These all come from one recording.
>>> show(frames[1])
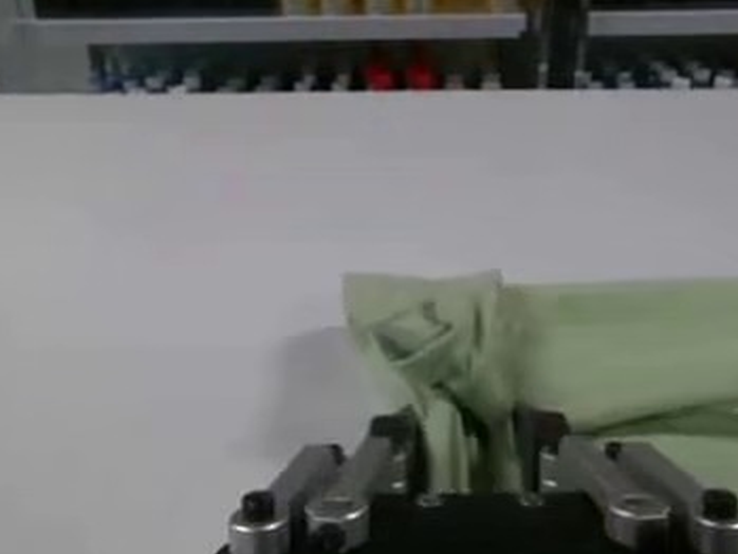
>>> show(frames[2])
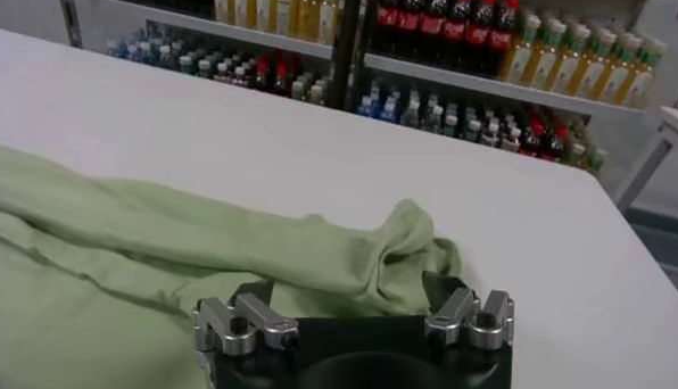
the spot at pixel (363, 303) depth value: 11.2 inches
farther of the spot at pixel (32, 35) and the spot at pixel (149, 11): the spot at pixel (32, 35)
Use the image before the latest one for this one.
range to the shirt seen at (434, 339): 10.5 inches
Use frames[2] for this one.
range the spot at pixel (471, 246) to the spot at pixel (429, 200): 3.1 inches
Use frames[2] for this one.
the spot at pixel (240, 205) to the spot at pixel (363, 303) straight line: 6.4 inches
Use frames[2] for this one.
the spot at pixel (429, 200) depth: 17.1 inches
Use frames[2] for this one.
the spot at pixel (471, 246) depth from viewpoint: 14.9 inches
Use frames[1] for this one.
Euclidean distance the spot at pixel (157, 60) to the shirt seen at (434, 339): 54.7 inches
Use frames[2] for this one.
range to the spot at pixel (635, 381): 10.9 inches
